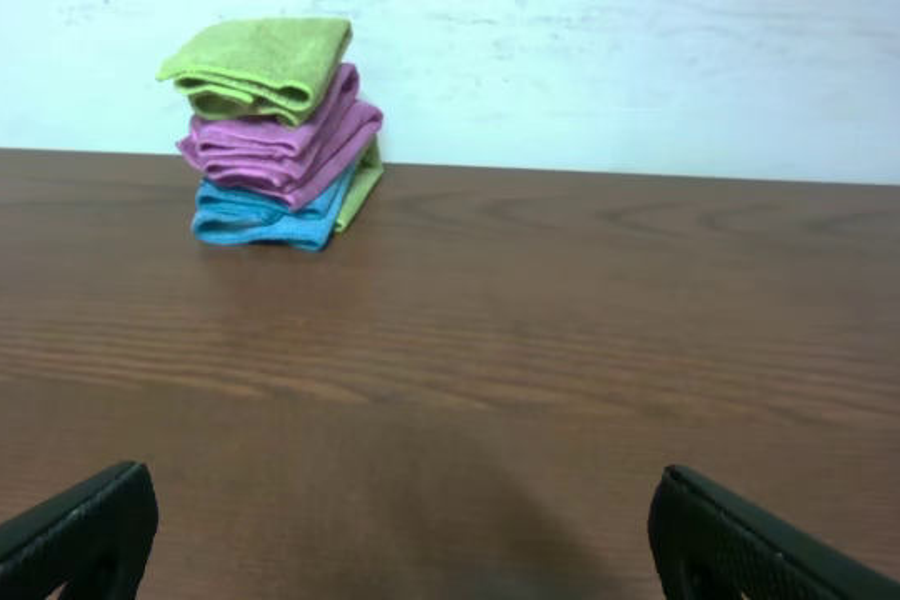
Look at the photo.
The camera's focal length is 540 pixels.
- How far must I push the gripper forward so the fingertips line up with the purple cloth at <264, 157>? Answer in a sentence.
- The forward offset of the purple cloth at <264, 157> from the gripper's fingertips along the tool axis is 34.7 centimetres.
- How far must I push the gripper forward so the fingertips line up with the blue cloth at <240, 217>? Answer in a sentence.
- The forward offset of the blue cloth at <240, 217> from the gripper's fingertips along the tool axis is 35.5 centimetres.
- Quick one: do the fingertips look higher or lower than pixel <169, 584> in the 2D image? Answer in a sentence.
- The fingertips are higher in the 2D image.
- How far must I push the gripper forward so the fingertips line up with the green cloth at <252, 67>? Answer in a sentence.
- The forward offset of the green cloth at <252, 67> from the gripper's fingertips along the tool axis is 35.4 centimetres.
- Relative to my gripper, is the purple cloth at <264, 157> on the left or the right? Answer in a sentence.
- To center on the purple cloth at <264, 157>, the arm must translate left.
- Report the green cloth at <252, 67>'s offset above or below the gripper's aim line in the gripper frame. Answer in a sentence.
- The TCP, moving up or down in the end effector's frame to center on the green cloth at <252, 67>, needs to go 5.2 centimetres up.
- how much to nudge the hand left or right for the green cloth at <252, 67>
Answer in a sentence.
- The left-right offset of the green cloth at <252, 67> with respect to the end effector is 10.6 centimetres left.
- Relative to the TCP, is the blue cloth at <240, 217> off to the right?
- no
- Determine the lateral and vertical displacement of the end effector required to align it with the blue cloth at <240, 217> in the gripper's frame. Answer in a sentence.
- The alignment correction needed for the blue cloth at <240, 217> in the gripper's frame is 12.9 centimetres left and 6.1 centimetres down.
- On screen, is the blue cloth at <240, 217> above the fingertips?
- Yes.
